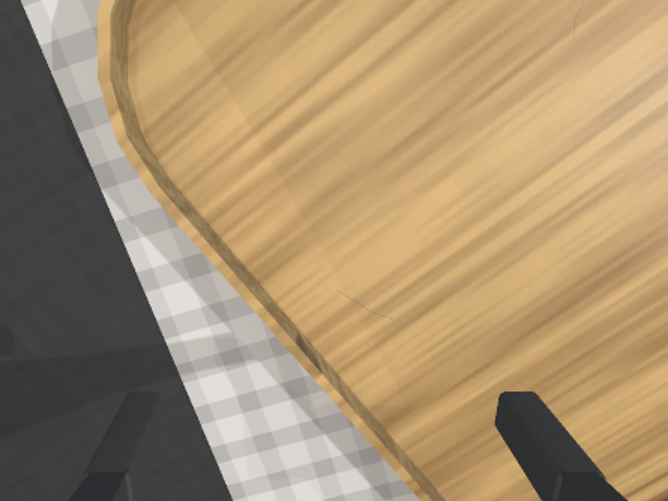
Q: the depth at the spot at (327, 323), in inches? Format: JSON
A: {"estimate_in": 6.7}
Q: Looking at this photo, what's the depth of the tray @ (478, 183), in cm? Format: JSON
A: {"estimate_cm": 16.2}
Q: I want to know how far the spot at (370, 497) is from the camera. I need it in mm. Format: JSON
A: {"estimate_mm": 194}
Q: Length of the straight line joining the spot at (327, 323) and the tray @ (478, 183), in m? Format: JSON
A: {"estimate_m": 0.067}
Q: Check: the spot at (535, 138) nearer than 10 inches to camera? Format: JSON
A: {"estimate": true}
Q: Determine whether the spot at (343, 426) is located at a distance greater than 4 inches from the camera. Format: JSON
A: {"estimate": true}
